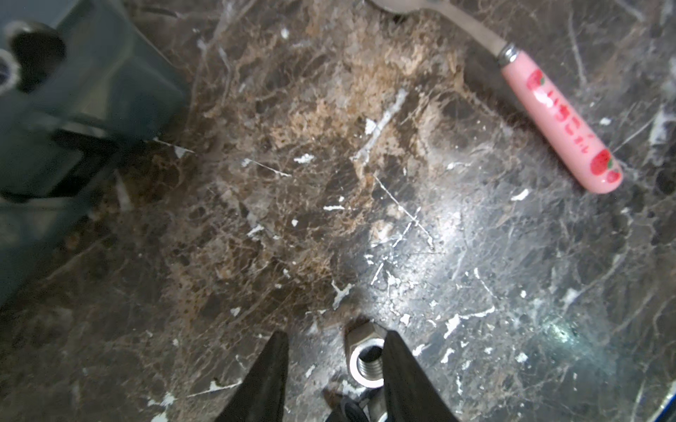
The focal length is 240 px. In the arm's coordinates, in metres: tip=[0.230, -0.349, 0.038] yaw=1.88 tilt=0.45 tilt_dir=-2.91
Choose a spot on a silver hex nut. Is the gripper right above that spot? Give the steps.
Silver hex nut: pixel (365, 359)
Spot straight below the gripper: (331, 314)
Offset right in the image ≈ 0.017 m
Offset up in the image ≈ -0.021 m
Image right, in the arm's axes = (cos(yaw), sin(yaw)) = (cos(1.88), sin(1.88)) = (-0.304, 0.953)
Image up, in the arm's axes = (-sin(yaw), cos(yaw)) = (-0.953, -0.304)
Move = offset right × image right + offset up × image up = 0.017 × (-0.304, 0.953) + (-0.021) × (-0.953, -0.304) = (0.015, 0.023) m
Target = tip + move = (0.230, -0.349) + (0.015, 0.023) = (0.245, -0.326) m
Distance to move = √(0.015² + 0.023²) = 0.027 m
Lined up (within 0.02 m)? 0.027 ≥ 0.02, so no
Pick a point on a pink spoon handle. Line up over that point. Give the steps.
Pink spoon handle: pixel (555, 120)
Spot straight below the gripper: (331, 314)
Offset right in the image ≈ 0.102 m
Offset up in the image ≈ 0.088 m
Image right, in the arm's axes = (cos(yaw), sin(yaw)) = (cos(1.88), sin(1.88)) = (-0.304, 0.953)
Image up, in the arm's axes = (-sin(yaw), cos(yaw)) = (-0.953, -0.304)
Move = offset right × image right + offset up × image up = 0.102 × (-0.304, 0.953) + 0.088 × (-0.953, -0.304) = (-0.115, 0.070) m
Target = tip + move = (0.230, -0.349) + (-0.115, 0.070) = (0.115, -0.279) m
Distance to move = √((-0.115)² + 0.070²) = 0.135 m
Already lined up (within 0.02 m)? 0.135 ≥ 0.02, so no
